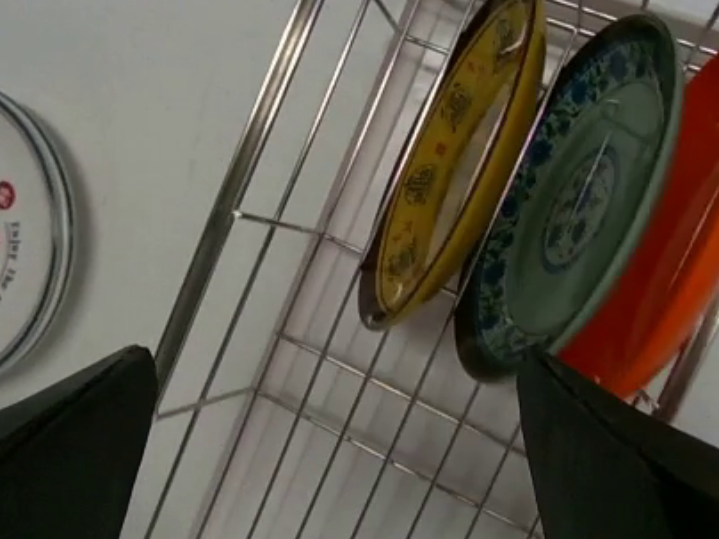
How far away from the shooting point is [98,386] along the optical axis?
117 mm

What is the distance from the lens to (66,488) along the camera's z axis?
0.104m

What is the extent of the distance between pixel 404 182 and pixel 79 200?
224 millimetres

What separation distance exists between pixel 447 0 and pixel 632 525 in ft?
1.078

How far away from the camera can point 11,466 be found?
88 millimetres

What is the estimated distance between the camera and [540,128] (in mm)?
319

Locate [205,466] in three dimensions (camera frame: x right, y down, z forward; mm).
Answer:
(-93, 119, 417)

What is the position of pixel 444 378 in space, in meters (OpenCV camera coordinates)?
(0.045, 0.058, 0.369)

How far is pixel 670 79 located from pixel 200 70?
0.938ft

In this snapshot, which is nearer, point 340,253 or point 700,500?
point 700,500

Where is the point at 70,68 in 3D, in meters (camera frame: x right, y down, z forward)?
(-0.184, -0.128, 0.444)

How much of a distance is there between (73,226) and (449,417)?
252 mm

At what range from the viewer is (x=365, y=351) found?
0.380 metres

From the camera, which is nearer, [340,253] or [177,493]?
[340,253]

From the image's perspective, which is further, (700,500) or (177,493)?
(177,493)

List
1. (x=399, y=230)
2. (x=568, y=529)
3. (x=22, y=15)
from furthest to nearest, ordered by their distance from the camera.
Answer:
(x=22, y=15), (x=399, y=230), (x=568, y=529)

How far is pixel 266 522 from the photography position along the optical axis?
0.398m

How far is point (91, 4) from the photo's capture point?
441 mm

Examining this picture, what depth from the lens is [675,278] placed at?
0.193 m

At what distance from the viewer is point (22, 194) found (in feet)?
1.435

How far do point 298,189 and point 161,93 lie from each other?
108 millimetres

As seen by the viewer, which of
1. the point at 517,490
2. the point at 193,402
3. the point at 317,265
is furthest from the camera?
the point at 193,402

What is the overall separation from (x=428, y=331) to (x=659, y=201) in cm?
18.7
